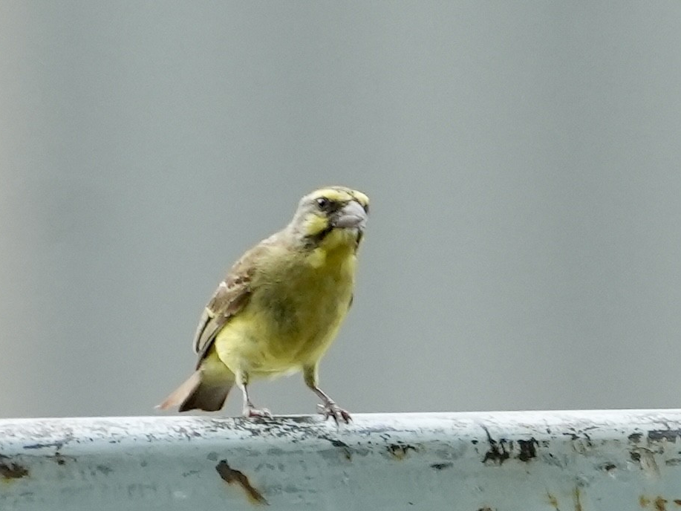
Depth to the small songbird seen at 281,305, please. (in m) 0.592
